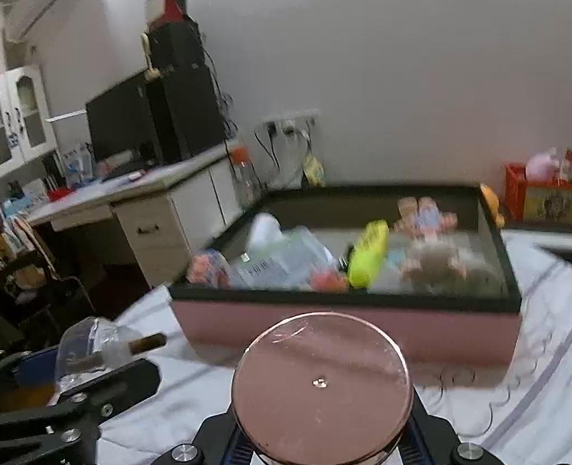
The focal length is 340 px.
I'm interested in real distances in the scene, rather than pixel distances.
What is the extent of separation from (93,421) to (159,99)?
4.231 feet

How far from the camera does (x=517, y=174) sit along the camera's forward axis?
1045 millimetres

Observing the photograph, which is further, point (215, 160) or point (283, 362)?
point (215, 160)

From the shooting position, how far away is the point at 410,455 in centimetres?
7.2

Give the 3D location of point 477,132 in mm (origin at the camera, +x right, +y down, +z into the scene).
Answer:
(704, -418, 1131)

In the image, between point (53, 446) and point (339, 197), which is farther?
point (339, 197)

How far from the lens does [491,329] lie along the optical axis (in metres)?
0.19

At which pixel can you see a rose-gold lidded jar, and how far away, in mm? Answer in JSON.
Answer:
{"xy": [321, 394], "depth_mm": 71}

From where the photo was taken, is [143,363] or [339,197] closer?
[143,363]

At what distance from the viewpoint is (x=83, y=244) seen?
2.20 m

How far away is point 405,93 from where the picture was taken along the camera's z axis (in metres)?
1.18

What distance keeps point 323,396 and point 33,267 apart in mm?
1839

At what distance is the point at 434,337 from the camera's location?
20.6cm

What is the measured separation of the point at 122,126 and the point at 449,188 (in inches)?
62.64

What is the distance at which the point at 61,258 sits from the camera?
5.406 ft

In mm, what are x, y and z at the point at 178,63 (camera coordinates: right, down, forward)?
(-421, -669, 1177)

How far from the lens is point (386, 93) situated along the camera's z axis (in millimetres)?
1208

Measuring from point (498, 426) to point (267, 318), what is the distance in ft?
0.59
